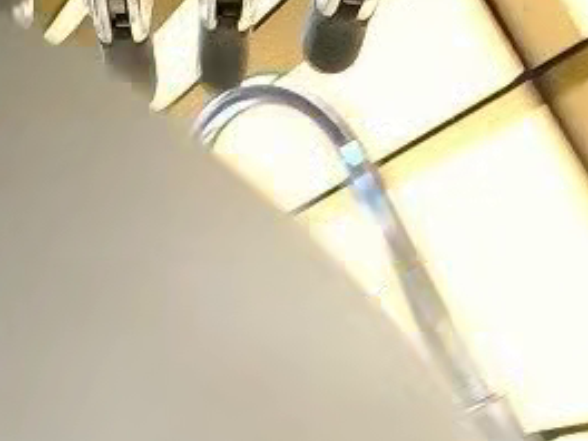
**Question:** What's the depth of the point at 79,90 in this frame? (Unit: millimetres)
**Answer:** 78

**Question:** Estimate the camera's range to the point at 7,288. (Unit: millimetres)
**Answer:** 80

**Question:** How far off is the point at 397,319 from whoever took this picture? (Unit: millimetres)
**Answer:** 113

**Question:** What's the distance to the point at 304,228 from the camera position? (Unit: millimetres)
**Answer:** 103

